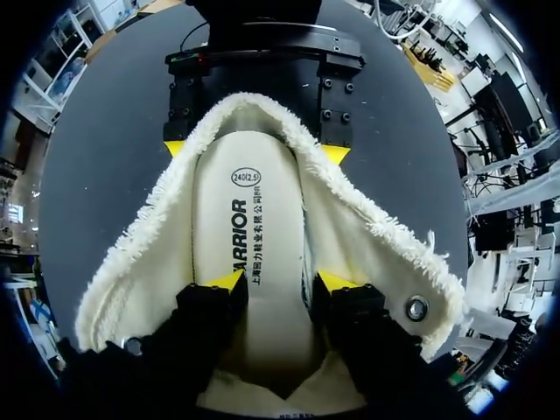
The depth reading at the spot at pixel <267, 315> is nine centimetres.
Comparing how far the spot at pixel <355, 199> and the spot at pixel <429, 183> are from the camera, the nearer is the spot at pixel <355, 199>.
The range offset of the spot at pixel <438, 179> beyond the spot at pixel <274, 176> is four centimetres.
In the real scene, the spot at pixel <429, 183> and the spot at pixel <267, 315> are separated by nineteen centimetres, point to point.
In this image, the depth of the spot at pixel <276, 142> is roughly eleven centimetres.
